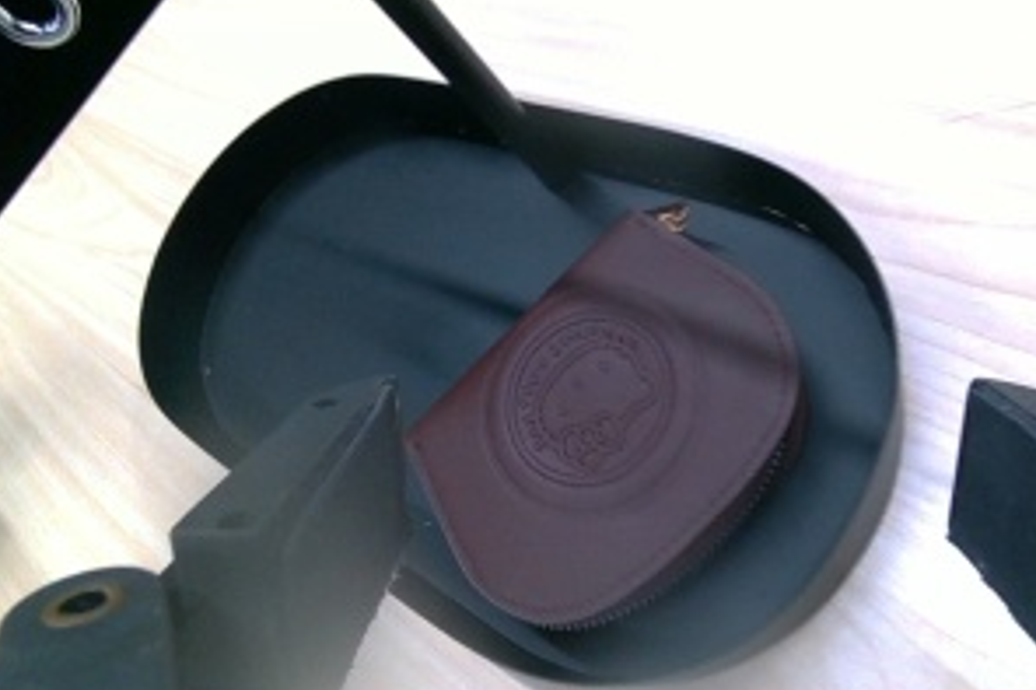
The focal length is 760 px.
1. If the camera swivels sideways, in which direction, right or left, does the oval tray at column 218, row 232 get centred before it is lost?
Left.
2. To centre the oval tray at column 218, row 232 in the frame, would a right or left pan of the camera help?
Left.
